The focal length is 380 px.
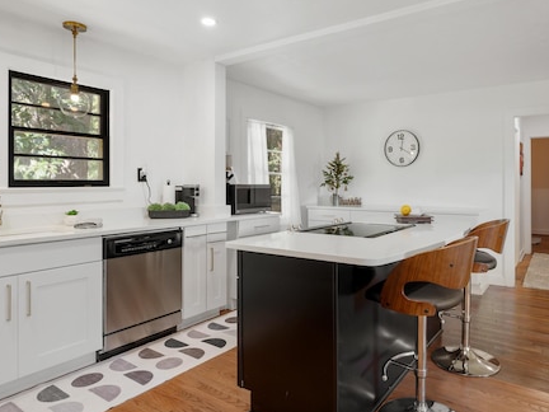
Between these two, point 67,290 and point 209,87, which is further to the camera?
point 209,87

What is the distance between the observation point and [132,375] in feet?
8.92

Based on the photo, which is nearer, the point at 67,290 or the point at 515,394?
the point at 515,394

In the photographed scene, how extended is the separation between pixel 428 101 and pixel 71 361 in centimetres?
473

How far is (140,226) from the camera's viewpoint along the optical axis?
310 cm

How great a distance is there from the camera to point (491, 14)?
2522mm

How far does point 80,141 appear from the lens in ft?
11.5

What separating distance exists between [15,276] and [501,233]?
3.11 metres

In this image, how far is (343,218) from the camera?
5274mm

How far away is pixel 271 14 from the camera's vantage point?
2766 millimetres

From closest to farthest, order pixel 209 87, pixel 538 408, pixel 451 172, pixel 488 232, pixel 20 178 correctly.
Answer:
pixel 538 408, pixel 488 232, pixel 20 178, pixel 209 87, pixel 451 172

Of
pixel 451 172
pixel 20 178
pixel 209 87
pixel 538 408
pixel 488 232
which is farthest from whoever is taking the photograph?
pixel 451 172

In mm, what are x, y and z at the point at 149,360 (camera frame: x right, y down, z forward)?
(-856, 1079, 2929)

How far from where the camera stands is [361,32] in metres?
2.86

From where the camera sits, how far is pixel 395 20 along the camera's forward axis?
2627 mm

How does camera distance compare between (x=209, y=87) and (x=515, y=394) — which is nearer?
(x=515, y=394)

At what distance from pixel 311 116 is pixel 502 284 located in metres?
3.49

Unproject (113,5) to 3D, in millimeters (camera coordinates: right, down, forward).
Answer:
(-1088, -1384, 2748)

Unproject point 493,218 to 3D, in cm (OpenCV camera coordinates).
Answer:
(273, 15, 447)

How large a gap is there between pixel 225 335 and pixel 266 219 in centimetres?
128

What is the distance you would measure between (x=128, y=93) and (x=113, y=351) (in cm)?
222

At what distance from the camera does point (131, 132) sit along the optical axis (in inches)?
148

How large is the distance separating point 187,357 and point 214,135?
6.59 ft
